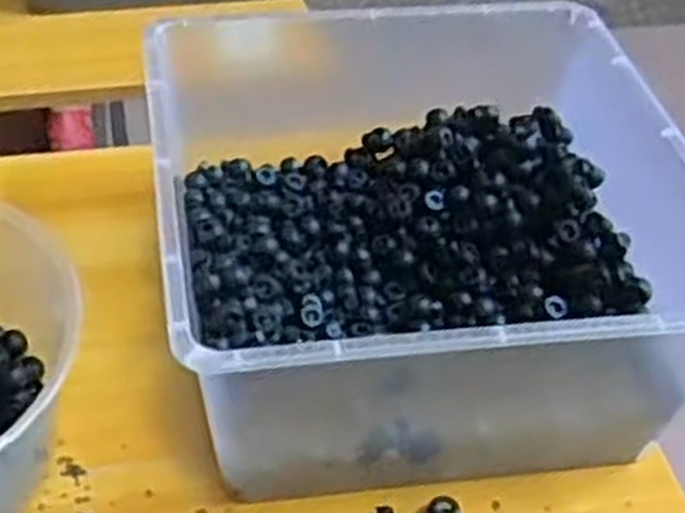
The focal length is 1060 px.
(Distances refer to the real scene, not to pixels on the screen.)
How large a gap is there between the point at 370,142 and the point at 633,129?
176 mm

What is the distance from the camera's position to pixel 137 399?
621mm

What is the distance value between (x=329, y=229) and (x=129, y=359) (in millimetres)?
155

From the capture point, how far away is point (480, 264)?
26.45 inches

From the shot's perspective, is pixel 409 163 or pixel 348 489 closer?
pixel 348 489

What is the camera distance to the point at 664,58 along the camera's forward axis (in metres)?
1.931

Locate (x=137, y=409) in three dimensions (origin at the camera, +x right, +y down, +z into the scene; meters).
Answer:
(-0.120, 0.089, 0.617)

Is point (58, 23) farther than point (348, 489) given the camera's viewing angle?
Yes

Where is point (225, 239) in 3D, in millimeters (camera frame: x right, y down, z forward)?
(-73, -11, 661)

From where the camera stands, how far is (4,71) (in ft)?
3.135

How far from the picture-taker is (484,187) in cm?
68.9

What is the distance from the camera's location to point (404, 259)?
0.689 metres

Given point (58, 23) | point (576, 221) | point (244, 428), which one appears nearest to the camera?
point (244, 428)

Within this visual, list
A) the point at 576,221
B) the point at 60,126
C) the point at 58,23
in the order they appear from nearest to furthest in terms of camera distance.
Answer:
the point at 576,221 → the point at 58,23 → the point at 60,126

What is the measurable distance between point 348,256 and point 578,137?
6.63 inches

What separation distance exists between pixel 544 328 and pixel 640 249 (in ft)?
0.526

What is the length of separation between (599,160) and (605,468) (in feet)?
0.635

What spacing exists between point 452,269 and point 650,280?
0.121 meters

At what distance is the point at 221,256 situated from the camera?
65.1cm

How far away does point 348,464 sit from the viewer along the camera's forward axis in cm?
58.0

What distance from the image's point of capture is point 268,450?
55.5 centimetres

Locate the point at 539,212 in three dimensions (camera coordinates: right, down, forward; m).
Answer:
(0.123, -0.027, 0.673)

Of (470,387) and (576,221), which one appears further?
(576,221)
